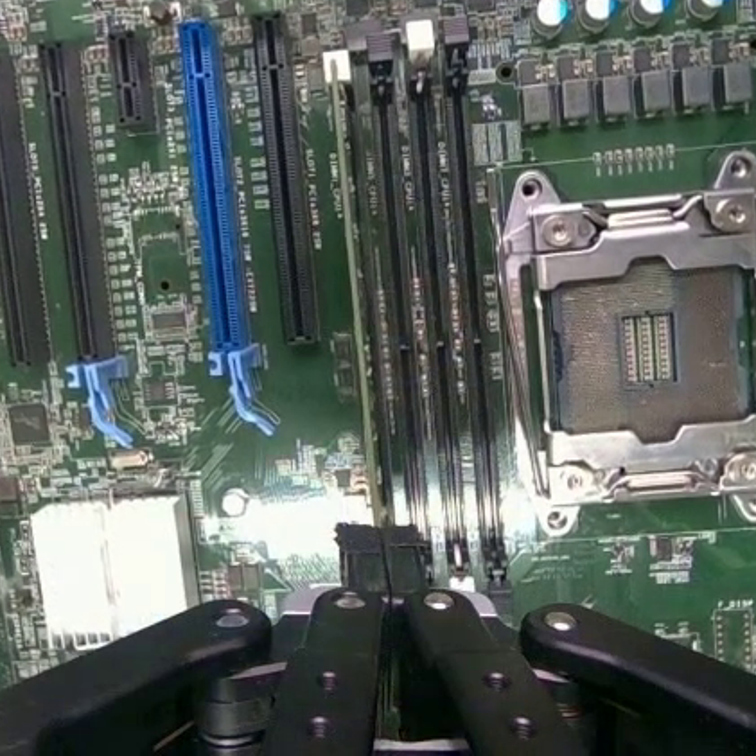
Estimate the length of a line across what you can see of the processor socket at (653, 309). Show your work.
Real size ≈ 8.3 cm
Edge pixels: (643, 198), (671, 497)
Apparent size = sqrt((671 - 643)^2 + (497 - 198)^2) = 300 px
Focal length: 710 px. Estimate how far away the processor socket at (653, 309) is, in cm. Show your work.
Distance = focal length * real size / apparent size = 710 * 8.3 / 300 = 19.6 cm
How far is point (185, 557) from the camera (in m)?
0.208
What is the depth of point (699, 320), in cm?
19.3
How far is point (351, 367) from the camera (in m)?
0.205
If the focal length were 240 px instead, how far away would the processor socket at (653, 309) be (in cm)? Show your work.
Distance = focal length * real size / apparent size = 240 * 8.3 / 300 = 6.6 cm
